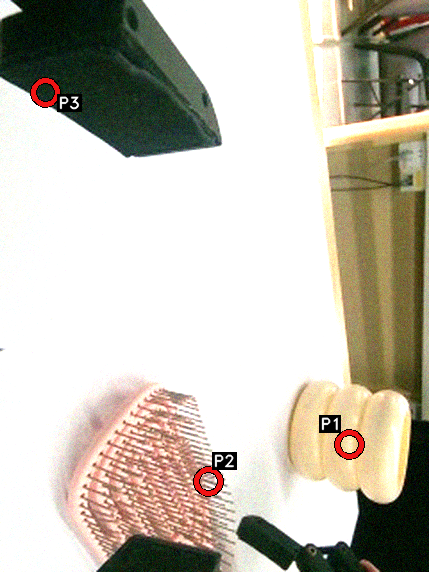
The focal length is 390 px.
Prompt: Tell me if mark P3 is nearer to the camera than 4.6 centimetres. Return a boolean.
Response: false

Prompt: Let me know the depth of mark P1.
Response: roughly 34.3 centimetres

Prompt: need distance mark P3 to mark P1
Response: roughly 36.0 centimetres

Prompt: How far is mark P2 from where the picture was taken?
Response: roughly 25.2 centimetres

